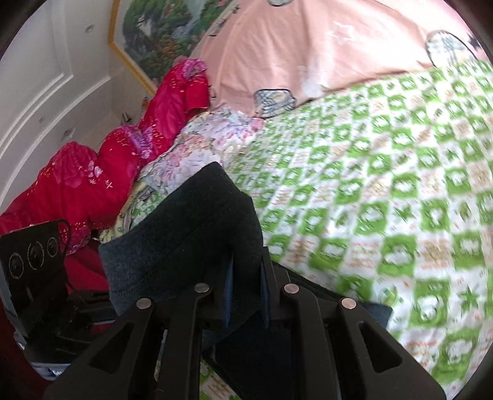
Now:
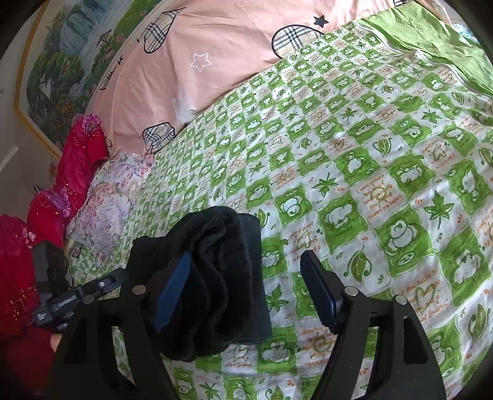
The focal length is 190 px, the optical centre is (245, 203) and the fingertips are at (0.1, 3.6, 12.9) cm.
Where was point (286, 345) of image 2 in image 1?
out of view
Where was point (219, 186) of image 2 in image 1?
[349, 209]
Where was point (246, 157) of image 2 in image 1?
[391, 186]
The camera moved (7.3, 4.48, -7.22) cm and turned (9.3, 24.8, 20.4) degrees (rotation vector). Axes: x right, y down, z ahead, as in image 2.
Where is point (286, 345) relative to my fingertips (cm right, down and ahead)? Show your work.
Same point in image 1: out of view, so can't triangulate
Estimated depth ≈ 11.7 cm
Right of the camera ≈ 3.3 cm
Down from the camera ≈ 11.4 cm
Offset = (right, down, depth) − fingertips = (3.3, 11.4, 11.7) − (0.1, 3.6, 12.9) = (3.2, 7.8, -1.2) cm
Between the fingers? no
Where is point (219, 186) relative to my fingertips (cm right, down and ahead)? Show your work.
Same point in image 1: (349, 209)
Lens distortion: too large to triangulate
Estimated depth ≈ 31.2 cm
Right of the camera = (x − centre x) × depth / focal length = (219 − 245) × 31.2 / 190 = -4.3 cm
Down from the camera = (y − centre y) × depth / focal length = (186 − 203) × 31.2 / 190 = -2.8 cm
Offset = (right, down, depth) − fingertips = (-4.3, -2.8, 31.2) − (0.1, 3.6, 12.9) = (-4.4, -6.4, 18.3) cm
Between the fingers? no
